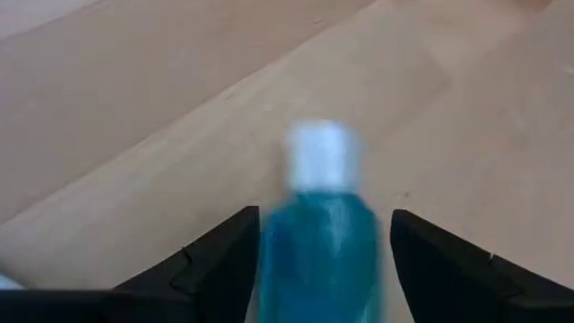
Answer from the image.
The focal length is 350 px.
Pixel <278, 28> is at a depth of 12.8 centimetres.
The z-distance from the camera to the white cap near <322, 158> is 11.2 centimetres.
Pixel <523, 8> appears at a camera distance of 16.6 centimetres.
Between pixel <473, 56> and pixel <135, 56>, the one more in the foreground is pixel <135, 56>.
